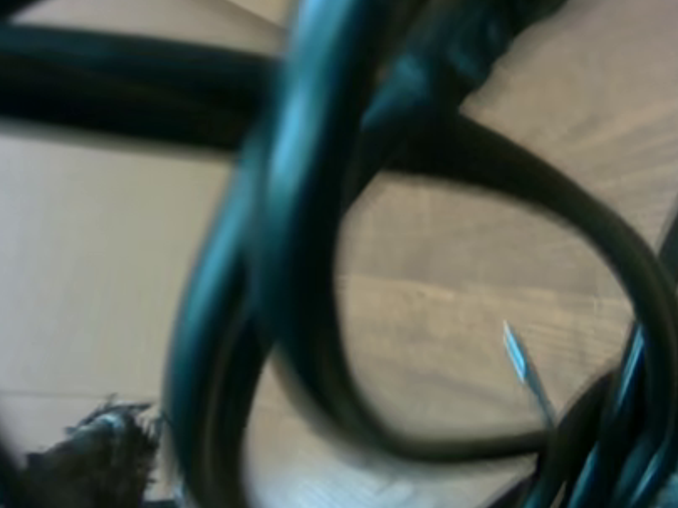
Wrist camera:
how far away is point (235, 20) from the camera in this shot 91.8 cm
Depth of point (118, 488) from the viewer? 8.4 cm
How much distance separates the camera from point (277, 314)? 8.0 cm
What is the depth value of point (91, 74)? 7.1 cm
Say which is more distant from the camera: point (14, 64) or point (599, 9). point (599, 9)
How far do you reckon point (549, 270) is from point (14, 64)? 33.8 cm
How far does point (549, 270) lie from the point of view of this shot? 35.3 cm
